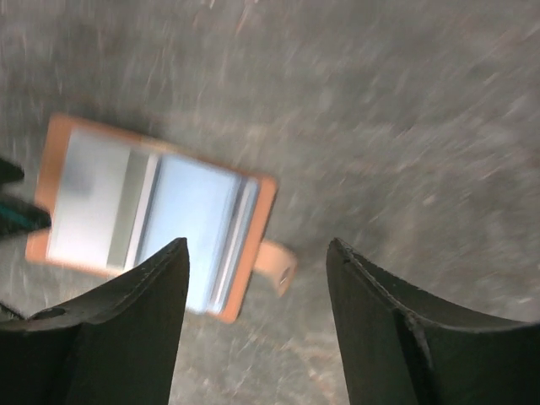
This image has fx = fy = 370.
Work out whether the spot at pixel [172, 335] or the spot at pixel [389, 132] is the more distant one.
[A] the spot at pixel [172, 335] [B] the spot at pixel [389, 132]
B

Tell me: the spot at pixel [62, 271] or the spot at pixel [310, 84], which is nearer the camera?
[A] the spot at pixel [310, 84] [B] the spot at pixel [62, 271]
A

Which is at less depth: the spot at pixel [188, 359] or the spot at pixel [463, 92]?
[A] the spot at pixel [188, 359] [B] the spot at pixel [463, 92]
B

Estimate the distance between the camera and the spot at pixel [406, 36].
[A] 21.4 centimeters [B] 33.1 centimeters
A

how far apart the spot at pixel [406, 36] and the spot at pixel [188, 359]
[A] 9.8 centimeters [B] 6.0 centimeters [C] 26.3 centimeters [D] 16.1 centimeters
C

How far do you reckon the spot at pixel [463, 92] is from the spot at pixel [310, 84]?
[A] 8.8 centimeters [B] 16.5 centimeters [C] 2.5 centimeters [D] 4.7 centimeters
A

